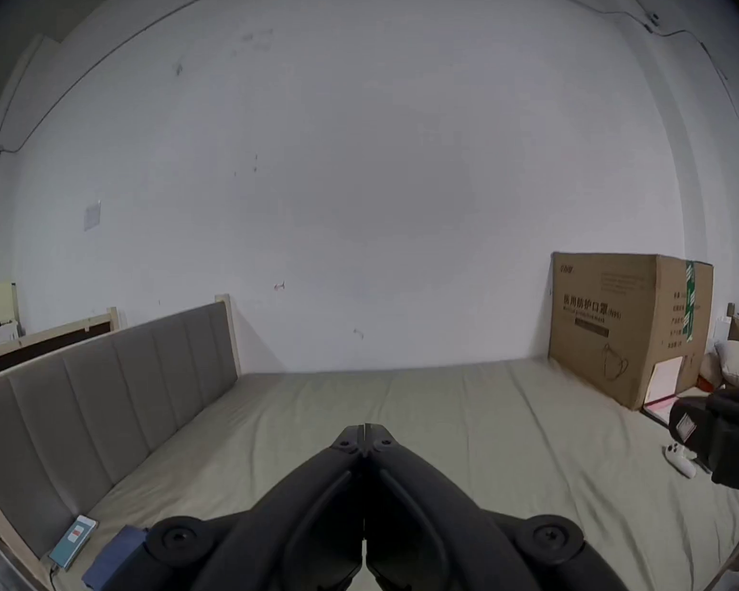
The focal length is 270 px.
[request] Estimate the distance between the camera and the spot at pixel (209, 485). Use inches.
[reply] 17.3 in
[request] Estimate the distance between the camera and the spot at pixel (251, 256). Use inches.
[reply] 44.2 in
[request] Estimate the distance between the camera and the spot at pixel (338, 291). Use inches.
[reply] 44.7 in
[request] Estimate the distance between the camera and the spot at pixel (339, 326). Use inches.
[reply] 45.3 in
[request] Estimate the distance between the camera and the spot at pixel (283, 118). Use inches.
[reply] 41.1 in
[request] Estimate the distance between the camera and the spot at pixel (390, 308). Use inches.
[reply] 44.9 in
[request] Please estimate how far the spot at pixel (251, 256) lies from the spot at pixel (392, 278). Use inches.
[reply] 24.5 in
